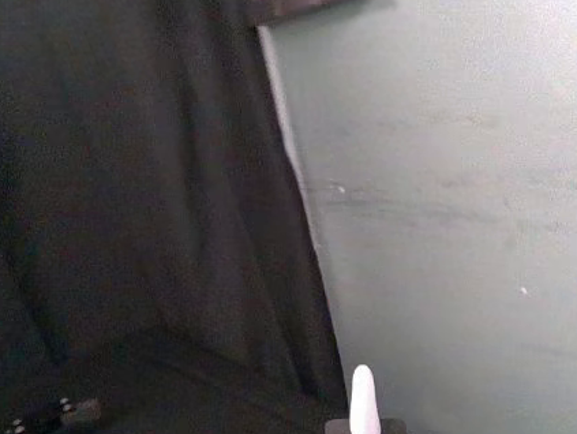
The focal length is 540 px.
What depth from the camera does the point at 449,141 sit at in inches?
29.26

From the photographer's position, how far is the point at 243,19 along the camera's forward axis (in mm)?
913

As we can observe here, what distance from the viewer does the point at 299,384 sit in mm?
1069

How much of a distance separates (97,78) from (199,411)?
1.761 feet

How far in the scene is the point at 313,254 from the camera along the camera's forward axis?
1.001 m

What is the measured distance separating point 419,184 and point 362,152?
11.7 centimetres

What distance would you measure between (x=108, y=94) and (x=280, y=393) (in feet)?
1.783

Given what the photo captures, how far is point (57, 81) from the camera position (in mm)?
854

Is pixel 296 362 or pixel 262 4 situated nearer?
pixel 262 4

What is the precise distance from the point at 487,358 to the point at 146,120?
2.212ft

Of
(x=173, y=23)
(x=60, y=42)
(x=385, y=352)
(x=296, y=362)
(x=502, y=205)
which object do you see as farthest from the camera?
(x=296, y=362)

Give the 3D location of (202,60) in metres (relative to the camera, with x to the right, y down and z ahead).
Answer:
(-0.143, -0.262, 0.923)

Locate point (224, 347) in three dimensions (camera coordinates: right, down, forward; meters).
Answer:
(-0.122, 0.251, 1.039)

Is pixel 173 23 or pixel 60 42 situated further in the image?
pixel 173 23

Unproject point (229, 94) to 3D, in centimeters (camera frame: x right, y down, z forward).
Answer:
(-9.9, -20.9, 94.1)

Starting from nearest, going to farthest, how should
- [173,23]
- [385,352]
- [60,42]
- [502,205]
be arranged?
[502,205]
[60,42]
[173,23]
[385,352]

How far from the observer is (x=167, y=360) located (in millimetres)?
855

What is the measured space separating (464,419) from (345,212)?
413 mm

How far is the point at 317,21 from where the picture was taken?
849 mm

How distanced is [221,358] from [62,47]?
532 millimetres

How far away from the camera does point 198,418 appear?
0.682 metres

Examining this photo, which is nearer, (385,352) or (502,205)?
(502,205)

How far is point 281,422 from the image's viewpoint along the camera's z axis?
630 millimetres
